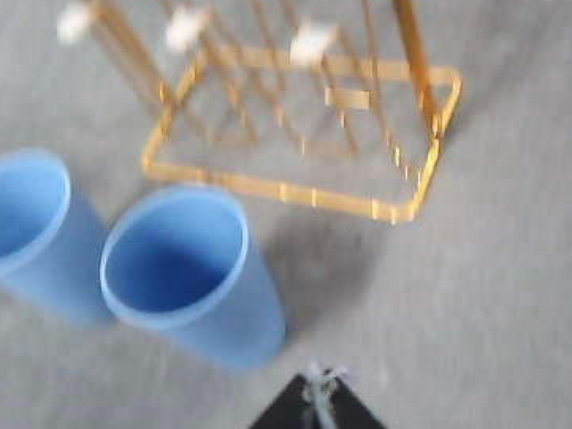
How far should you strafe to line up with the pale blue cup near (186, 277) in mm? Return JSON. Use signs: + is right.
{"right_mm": -85}
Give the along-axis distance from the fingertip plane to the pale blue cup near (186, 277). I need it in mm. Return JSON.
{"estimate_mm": 294}
